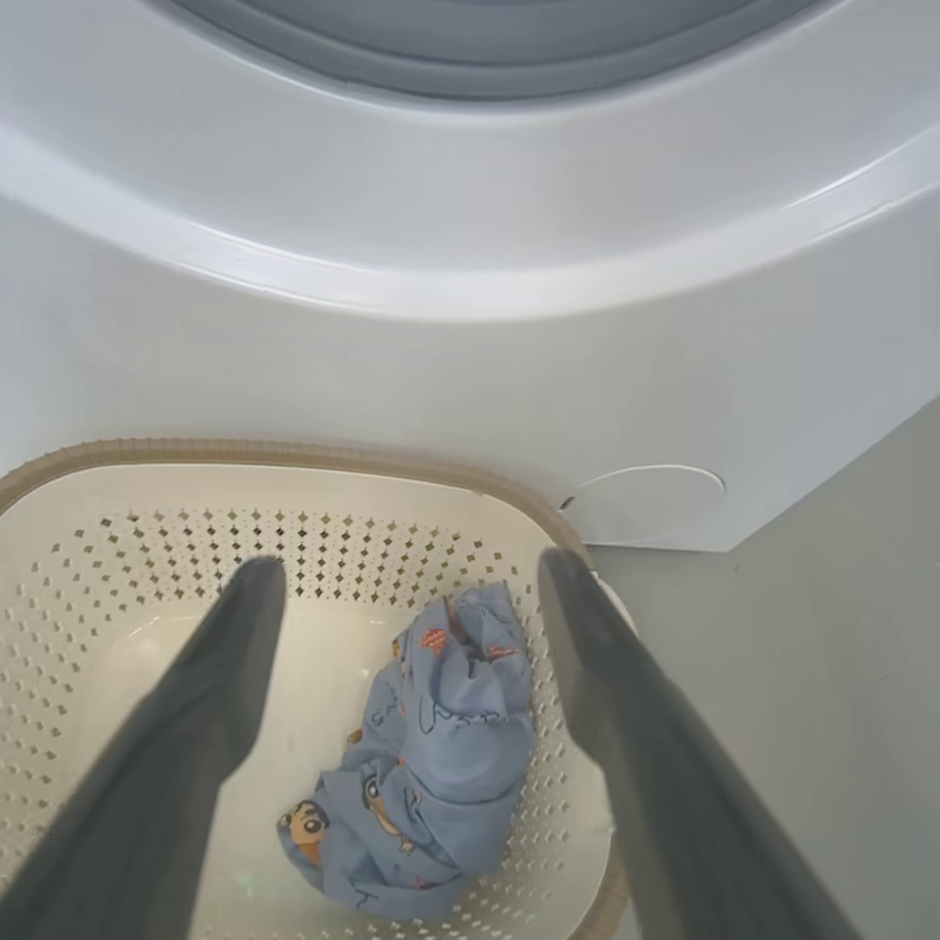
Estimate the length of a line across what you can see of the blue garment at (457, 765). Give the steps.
Real size ~ 9.2 cm
Endpoints: (365, 707), (517, 803)
Apparent size = sqrt((517 - 365)**2 + (803 - 707)**2) = 180 px
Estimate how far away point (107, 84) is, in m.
0.192
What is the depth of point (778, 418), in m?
0.335
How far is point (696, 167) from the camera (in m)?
0.225
